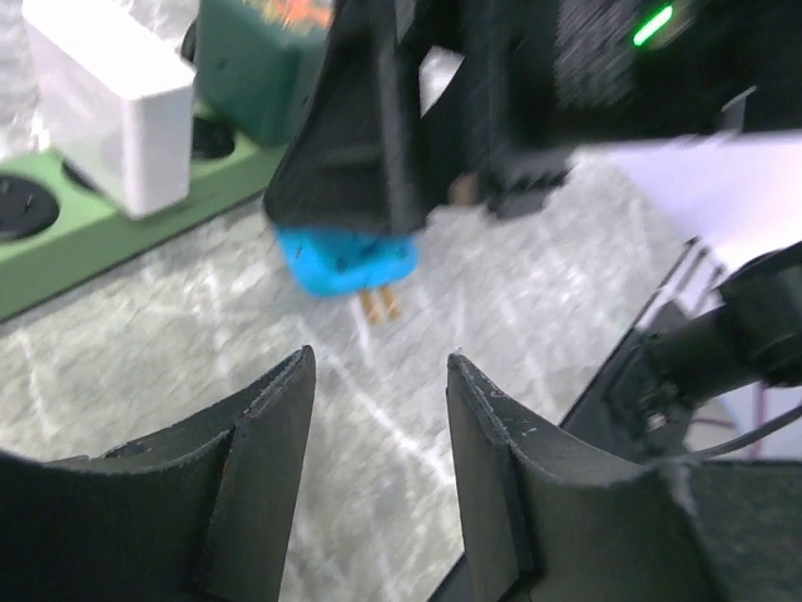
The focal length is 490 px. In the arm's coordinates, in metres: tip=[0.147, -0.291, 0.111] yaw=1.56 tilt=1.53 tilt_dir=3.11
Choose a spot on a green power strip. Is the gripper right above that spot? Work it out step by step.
Green power strip: pixel (90, 238)
Where the gripper would land: (269, 458)
Error right in the picture ~ -0.097 m
Error up in the picture ~ 0.060 m
Picture right, in the arm's axes = (cos(yaw), sin(yaw)) = (cos(1.56), sin(1.56)) = (0.011, 1.000)
Picture up, in the arm's axes = (-sin(yaw), cos(yaw)) = (-1.000, 0.011)
Move = error right * picture right + error up * picture up = -0.097 * (0.011, 1.000) + 0.060 * (-1.000, 0.011) = (-0.061, -0.096) m
Goal = tip + move = (0.147, -0.291) + (-0.061, -0.096) = (0.086, -0.387) m
Distance to move = sqrt((-0.061)**2 + (-0.096)**2) = 0.114 m
Lined up (within 0.02 m)? 0.114 >= 0.02, so no
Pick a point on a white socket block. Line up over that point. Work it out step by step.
White socket block: pixel (115, 87)
Where the gripper would land: (269, 458)
Error right in the picture ~ -0.099 m
Error up in the picture ~ 0.072 m
Picture right, in the arm's axes = (cos(yaw), sin(yaw)) = (cos(1.56), sin(1.56)) = (0.011, 1.000)
Picture up, in the arm's axes = (-sin(yaw), cos(yaw)) = (-1.000, 0.011)
Move = error right * picture right + error up * picture up = -0.099 * (0.011, 1.000) + 0.072 * (-1.000, 0.011) = (-0.073, -0.098) m
Goal = tip + move = (0.147, -0.291) + (-0.073, -0.098) = (0.074, -0.389) m
Distance to move = sqrt((-0.073)**2 + (-0.098)**2) = 0.122 m
Lined up already (within 0.02 m)? 0.122 >= 0.02, so no
